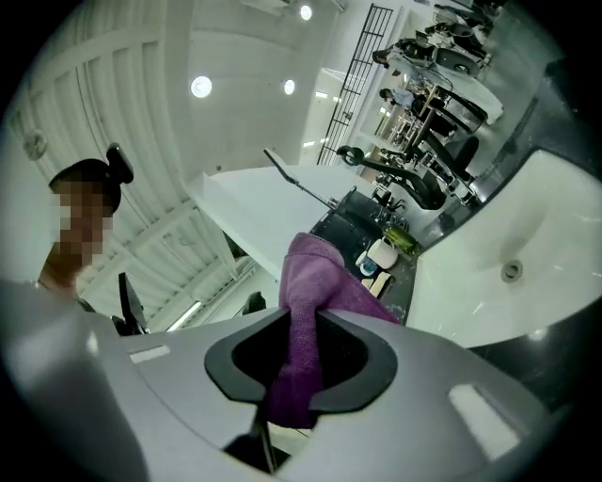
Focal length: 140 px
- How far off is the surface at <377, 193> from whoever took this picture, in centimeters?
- about 301.7 centimeters
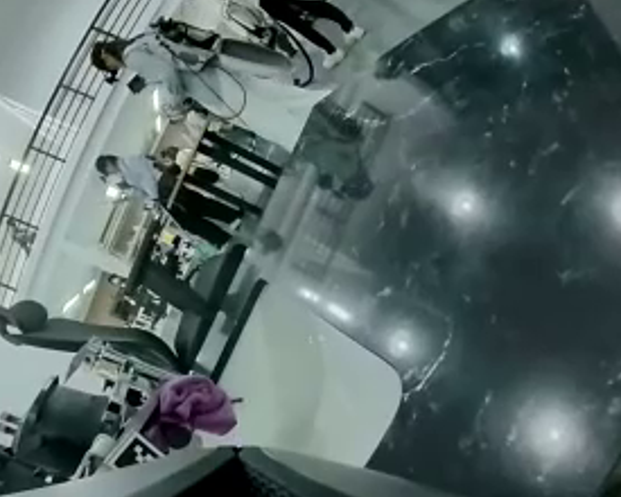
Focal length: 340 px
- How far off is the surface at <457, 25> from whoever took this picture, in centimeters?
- about 25.4 centimeters
